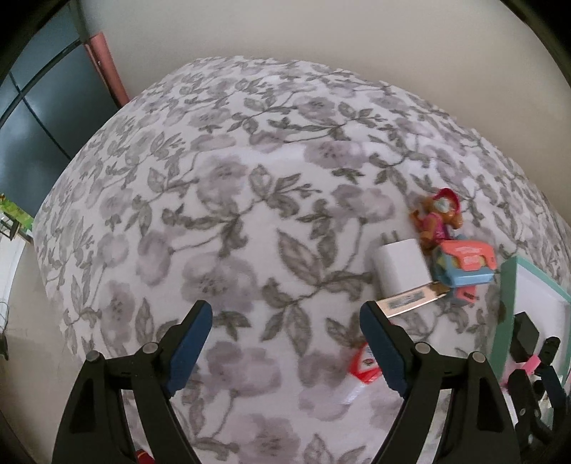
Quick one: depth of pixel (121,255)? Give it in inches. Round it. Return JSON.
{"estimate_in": 8}

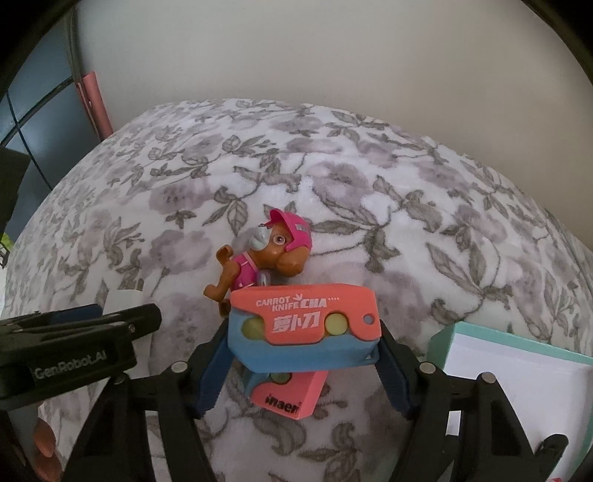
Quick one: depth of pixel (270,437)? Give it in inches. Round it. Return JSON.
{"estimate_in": 4}

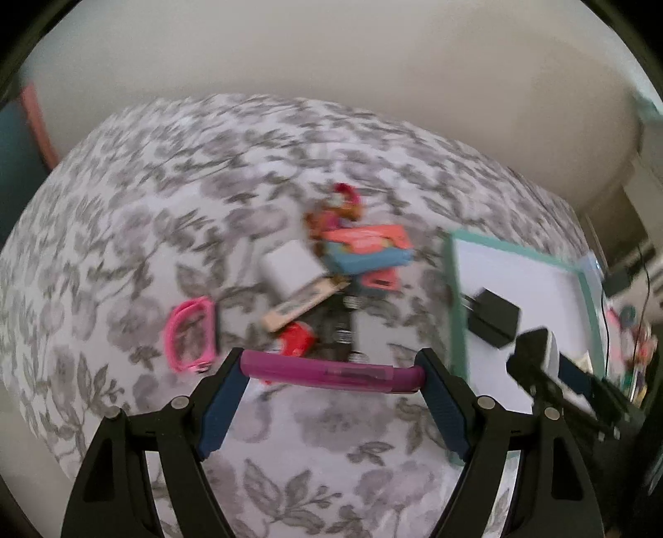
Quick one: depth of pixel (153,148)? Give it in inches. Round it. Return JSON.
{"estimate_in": 12}

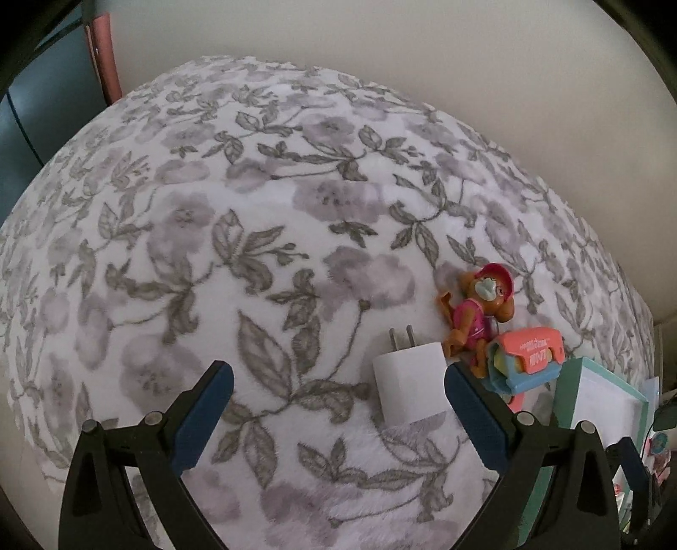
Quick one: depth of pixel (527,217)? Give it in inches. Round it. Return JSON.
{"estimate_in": 9}

